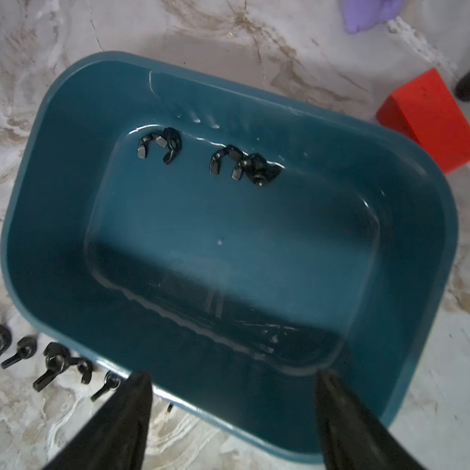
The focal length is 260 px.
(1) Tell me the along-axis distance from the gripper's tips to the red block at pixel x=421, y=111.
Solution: ~112 mm
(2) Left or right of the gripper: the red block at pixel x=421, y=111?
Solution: right
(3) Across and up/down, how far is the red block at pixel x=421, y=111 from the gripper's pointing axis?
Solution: 112 mm to the right; 78 mm up
